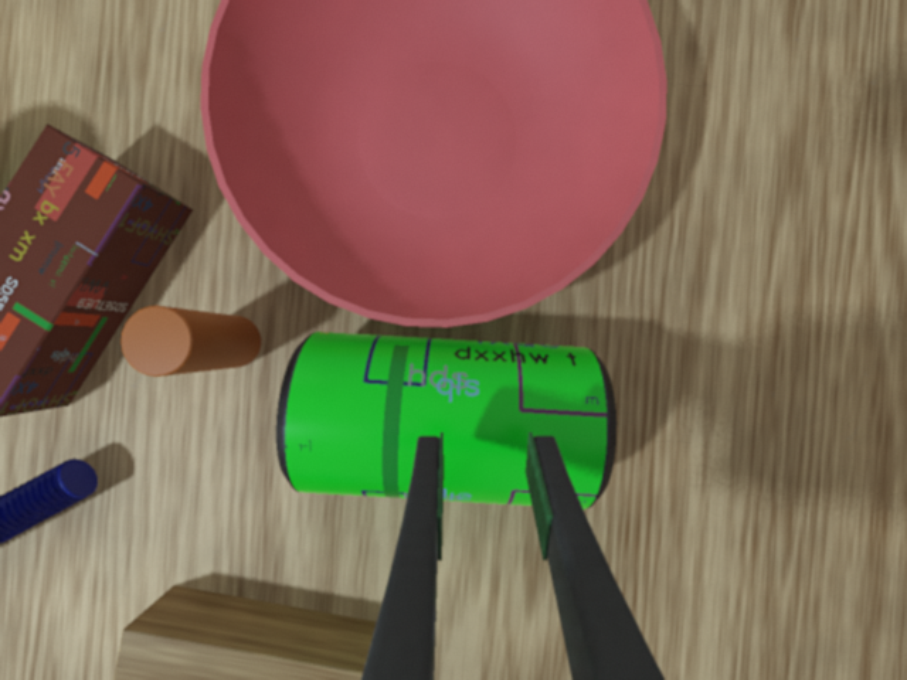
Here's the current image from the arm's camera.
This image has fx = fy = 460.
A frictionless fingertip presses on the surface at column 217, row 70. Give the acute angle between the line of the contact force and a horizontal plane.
about 25°

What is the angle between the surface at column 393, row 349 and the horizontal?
about 59°

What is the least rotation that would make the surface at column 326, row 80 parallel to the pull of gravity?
about 60°

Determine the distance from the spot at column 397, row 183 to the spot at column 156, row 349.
about 13 cm

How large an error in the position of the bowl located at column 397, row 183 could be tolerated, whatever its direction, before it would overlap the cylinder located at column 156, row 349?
about 3 cm

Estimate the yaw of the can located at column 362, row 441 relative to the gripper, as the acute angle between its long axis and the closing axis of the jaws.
about 3°

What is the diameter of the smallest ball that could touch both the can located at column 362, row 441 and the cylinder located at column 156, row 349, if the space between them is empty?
about 3 cm

